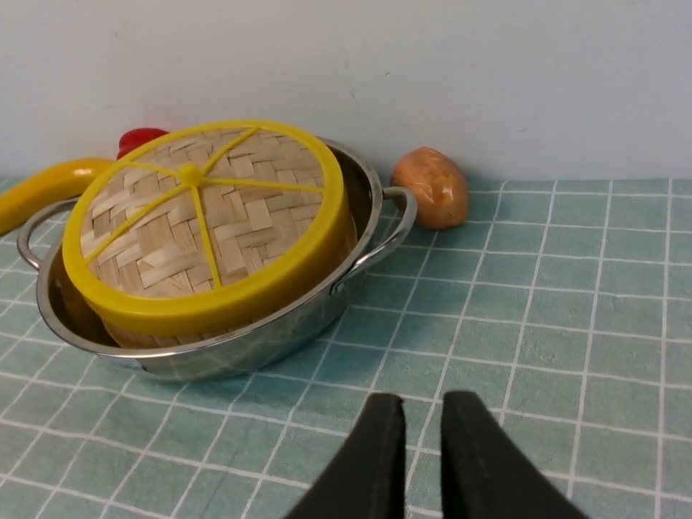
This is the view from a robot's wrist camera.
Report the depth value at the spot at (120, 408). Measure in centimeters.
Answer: About 43.8 centimeters from the camera.
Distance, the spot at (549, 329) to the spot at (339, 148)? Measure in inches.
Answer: Best guess: 7.9 inches.
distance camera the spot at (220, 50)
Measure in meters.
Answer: 0.528 meters, roughly.
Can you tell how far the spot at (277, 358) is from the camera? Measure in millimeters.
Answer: 425 millimeters or so.
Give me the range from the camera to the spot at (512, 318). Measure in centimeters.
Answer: Approximately 40.5 centimeters.
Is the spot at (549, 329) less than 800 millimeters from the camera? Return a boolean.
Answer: True
